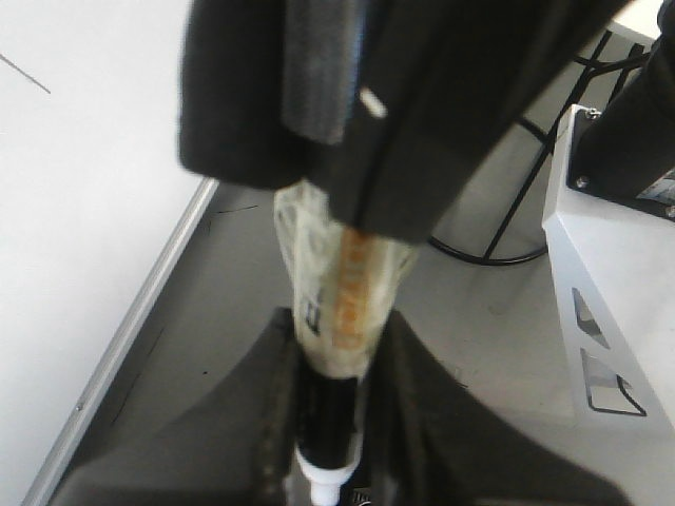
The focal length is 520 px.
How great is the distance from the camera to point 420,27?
0.160ft

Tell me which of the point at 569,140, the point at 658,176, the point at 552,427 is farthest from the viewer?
the point at 552,427

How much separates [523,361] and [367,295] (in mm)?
1072

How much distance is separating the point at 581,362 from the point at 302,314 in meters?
0.43

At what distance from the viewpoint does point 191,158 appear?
2.84 inches

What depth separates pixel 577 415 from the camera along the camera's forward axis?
1.634ft

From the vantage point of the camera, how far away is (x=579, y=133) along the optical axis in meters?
0.41

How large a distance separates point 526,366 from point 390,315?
3.438ft

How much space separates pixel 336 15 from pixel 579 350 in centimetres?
46.0

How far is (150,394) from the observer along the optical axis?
3.084 ft

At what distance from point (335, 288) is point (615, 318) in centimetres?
37.8

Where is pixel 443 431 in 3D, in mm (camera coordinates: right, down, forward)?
(15, 28, 72)

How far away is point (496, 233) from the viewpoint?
46.46 inches

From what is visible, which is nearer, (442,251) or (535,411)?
(535,411)

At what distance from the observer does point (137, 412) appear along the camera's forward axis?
92.4 centimetres

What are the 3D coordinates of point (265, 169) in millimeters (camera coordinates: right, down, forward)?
(-10, -8, 72)

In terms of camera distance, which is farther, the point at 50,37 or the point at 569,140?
the point at 569,140

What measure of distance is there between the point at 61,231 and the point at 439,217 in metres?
0.33

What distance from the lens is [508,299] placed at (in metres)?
1.12

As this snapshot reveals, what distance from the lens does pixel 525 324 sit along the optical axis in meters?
1.10

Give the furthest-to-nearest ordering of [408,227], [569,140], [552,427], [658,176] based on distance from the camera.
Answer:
[552,427] → [569,140] → [658,176] → [408,227]

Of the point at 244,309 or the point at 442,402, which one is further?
the point at 244,309

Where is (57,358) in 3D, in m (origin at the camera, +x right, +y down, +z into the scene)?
(-0.184, 0.085, 0.342)
